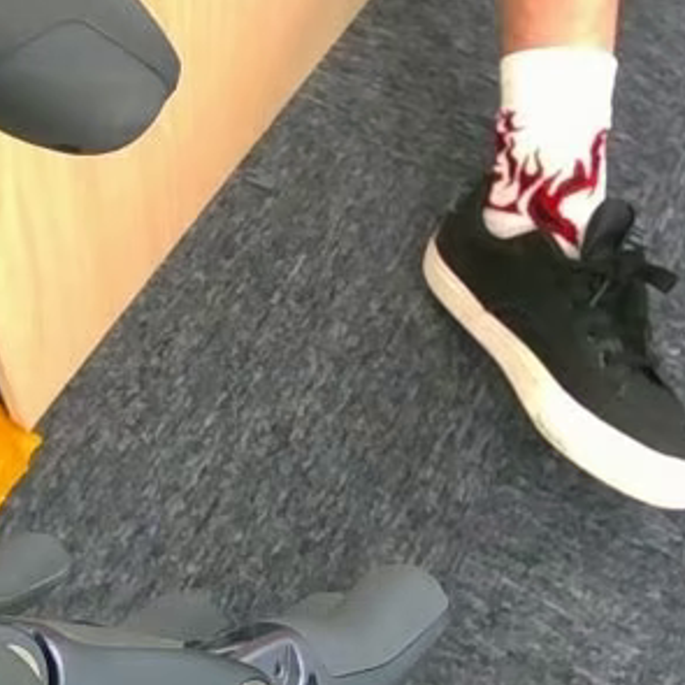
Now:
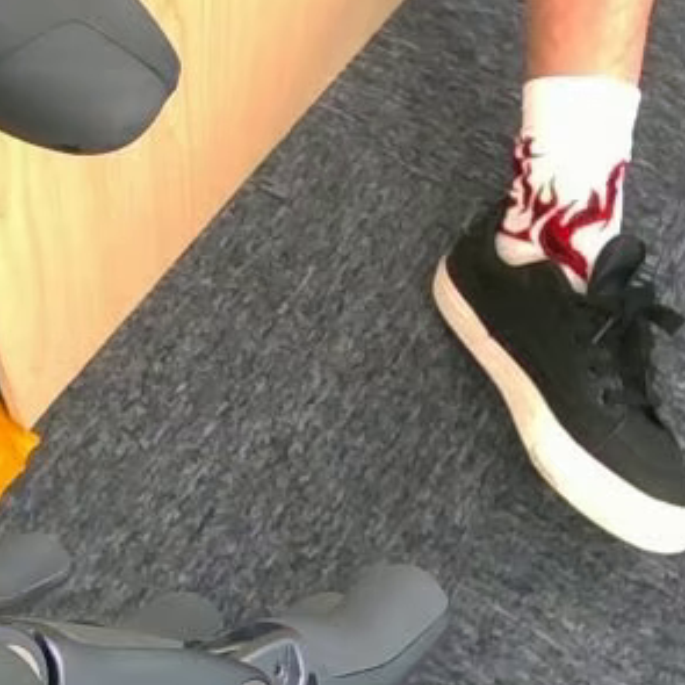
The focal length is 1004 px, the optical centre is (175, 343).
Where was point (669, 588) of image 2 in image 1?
[674, 551]
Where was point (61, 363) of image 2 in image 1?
[59, 362]
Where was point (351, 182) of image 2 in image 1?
[336, 170]
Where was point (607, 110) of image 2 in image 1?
[585, 78]
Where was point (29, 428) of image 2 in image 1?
[30, 428]
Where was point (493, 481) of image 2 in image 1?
[494, 456]
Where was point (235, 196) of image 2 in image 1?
[222, 189]
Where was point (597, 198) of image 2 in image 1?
[582, 166]
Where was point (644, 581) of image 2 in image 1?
[648, 546]
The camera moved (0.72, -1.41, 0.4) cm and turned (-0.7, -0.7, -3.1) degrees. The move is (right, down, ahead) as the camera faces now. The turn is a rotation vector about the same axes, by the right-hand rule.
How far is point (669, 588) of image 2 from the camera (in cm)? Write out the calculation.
Match in image 1: (674, 551)
Lens distortion: small
Without the rotation = (674, 551) rotated by (0.7, 0.7, 3.1) degrees = (676, 567)
Parallax in y = 567 - 588 = -21 px
Pixels from centre = 567 - 343 = 224 px
Depth = (focal length · move down - pixels from centre · move ahead) / parallax = (1004 · (-1.41) - 224 · 0.4) / (-21) = (-1415.64 - 89.6) / (-21) = -1505.24 / (-21) = 71.7 cm
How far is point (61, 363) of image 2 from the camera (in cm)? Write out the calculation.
Match in image 1: (59, 362)
Lens distortion: small
Without the rotation = (59, 362) rotated by (0.7, 0.7, 3.1) degrees = (71, 344)
Parallax in y = 344 - 363 = -19 px
Pixels from centre = 344 - 343 = 1 px
Depth = (focal length · move down - pixels from centre · move ahead) / parallax = (1004 · (-1.41) - 1 · 0.4) / (-19) = (-1415.64 - 0.4) / (-19) = -1416.04 / (-19) = 74.5 cm
